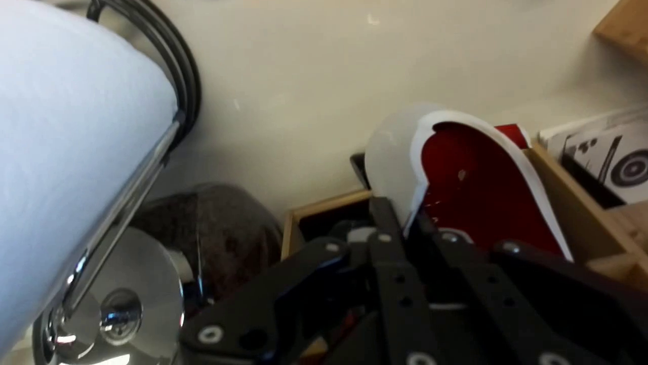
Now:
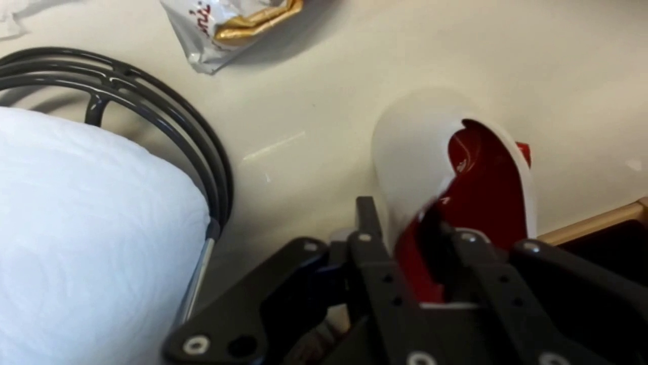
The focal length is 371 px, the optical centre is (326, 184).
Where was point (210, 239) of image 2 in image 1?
[176, 124]
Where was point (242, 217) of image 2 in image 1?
[207, 125]
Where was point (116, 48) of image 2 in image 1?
out of view
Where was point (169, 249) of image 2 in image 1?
[141, 113]
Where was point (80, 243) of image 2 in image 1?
[79, 84]
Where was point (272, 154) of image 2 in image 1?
[234, 73]
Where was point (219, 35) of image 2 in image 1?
out of view
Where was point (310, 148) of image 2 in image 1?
[265, 71]
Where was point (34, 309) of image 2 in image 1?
[49, 108]
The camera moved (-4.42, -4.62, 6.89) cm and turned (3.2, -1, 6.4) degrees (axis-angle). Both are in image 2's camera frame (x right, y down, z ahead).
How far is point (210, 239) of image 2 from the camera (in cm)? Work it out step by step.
In image 1: (176, 124)
Lens distortion: small
Corrected for the turn = (176, 124) rotated by (-3.2, 1, -6.4) degrees = (180, 162)
Shift in y = 162 - 239 = -77 px
Pixels from centre = 162 - 184 = -22 px
Depth = (focal length × move down - pixels from centre × move ahead) / shift = (371 × (-4.62) - (-22) × 6.89) / (-77) = (-1714.02 - (-151.58)) / (-77) = -1562.44 / (-77) = 20.3 cm
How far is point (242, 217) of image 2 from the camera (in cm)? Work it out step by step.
In image 1: (207, 125)
Lens distortion: small
Corrected for the turn = (207, 125) rotated by (-3.2, 1, -6.4) degrees = (210, 159)
Shift in y = 159 - 217 = -58 px
Pixels from centre = 159 - 184 = -25 px
Depth = (focal length × move down - pixels from centre × move ahead) / shift = (371 × (-4.62) - (-25) × 6.89) / (-58) = (-1714.02 - (-172.25)) / (-58) = -1541.77 / (-58) = 26.6 cm
